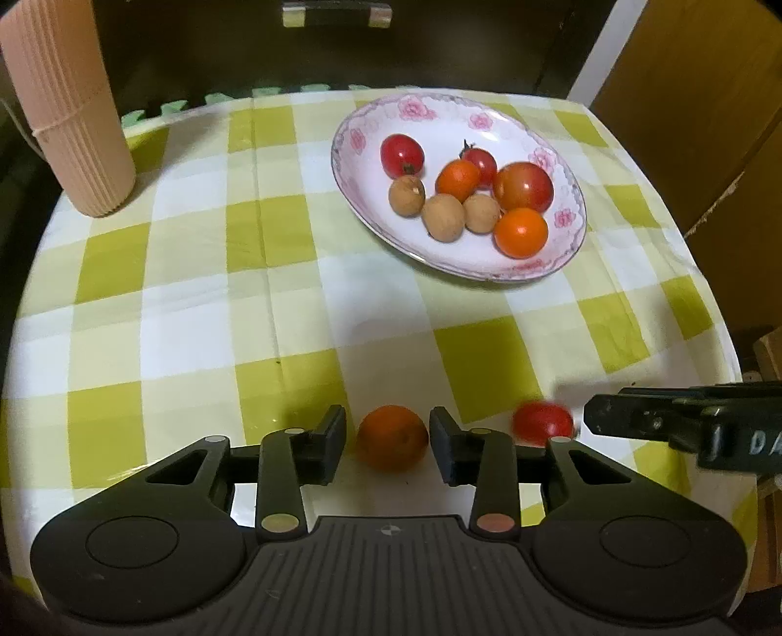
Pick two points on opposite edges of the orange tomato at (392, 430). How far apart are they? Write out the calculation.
Actual size ≈ 3.0 cm
Endpoints: (392, 404), (392, 473)
Size in the image = 473 - 404 = 69 px
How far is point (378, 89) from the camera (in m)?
0.303
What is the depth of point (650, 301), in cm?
24.9
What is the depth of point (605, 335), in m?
0.228
